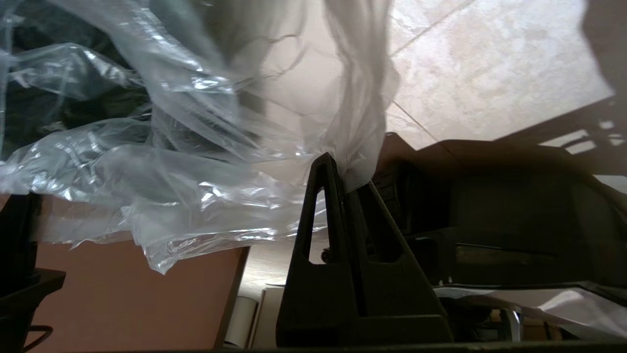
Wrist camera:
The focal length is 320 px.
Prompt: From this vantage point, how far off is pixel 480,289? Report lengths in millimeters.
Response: 382 millimeters

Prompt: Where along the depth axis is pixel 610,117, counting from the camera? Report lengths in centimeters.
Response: 44.2 centimeters

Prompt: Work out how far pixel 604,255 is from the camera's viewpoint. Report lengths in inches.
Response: 16.5 inches

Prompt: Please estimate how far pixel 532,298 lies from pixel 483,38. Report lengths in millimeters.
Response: 324 millimeters

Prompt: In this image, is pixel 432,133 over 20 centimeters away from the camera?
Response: yes

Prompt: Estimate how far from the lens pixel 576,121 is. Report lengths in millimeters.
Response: 458 millimeters

